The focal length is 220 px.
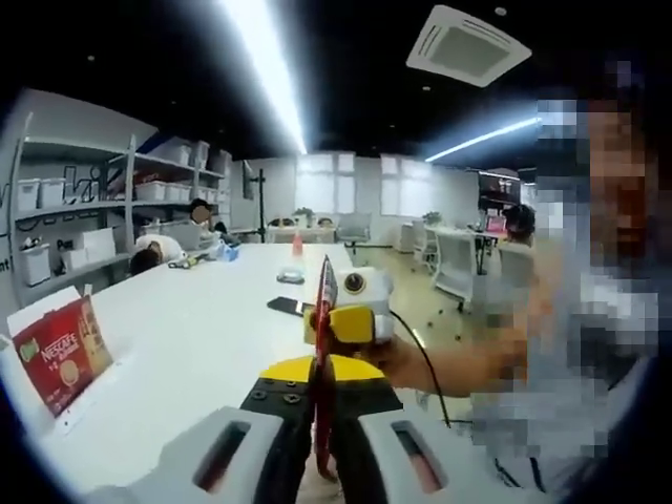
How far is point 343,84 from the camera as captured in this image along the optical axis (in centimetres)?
217.2

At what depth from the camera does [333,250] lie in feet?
5.197

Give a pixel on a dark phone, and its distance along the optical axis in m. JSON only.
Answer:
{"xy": [281, 305], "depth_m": 0.679}

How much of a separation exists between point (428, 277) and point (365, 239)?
1586 mm

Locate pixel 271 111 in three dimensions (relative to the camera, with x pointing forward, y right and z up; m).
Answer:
(2.899, -0.899, 2.225)

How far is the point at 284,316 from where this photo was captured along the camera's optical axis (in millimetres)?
611

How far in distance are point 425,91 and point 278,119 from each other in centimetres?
239.9

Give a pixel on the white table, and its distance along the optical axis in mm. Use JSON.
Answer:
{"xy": [200, 345], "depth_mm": 422}

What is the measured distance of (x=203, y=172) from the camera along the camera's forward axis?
306.3 centimetres

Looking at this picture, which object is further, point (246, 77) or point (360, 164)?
point (360, 164)

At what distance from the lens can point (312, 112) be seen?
119.81 inches

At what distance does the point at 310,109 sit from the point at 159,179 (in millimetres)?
2587

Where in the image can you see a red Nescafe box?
(61,356)

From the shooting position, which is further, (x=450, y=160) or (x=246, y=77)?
(x=450, y=160)

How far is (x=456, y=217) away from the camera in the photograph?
4839mm

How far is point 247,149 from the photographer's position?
4.636 metres

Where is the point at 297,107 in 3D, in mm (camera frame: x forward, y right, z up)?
(2833, -470, 2216)

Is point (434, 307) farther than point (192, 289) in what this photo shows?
Yes

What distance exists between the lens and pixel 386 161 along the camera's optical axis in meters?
4.810

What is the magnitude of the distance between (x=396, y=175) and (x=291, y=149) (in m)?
2.546

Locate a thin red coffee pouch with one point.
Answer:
(328, 286)
